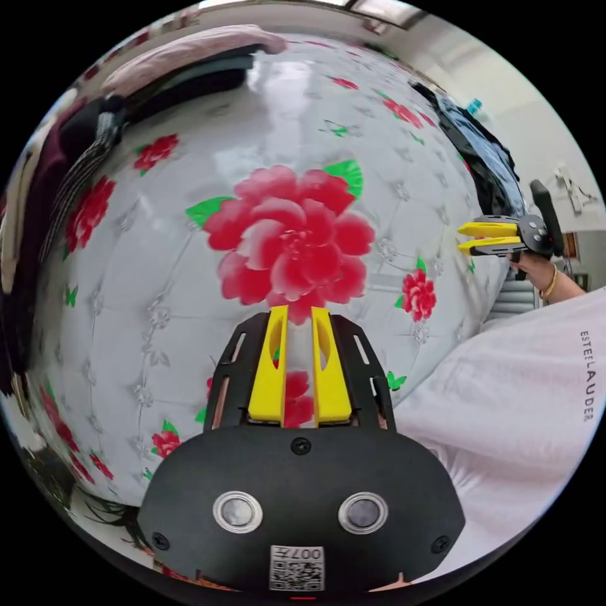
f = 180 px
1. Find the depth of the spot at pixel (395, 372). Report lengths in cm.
23.8 centimetres
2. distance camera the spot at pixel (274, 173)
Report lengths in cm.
19.7 centimetres
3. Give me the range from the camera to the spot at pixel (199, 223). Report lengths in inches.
7.1 inches
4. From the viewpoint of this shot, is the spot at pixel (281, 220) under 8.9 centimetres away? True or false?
false
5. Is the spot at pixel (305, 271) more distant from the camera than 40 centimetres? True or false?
false
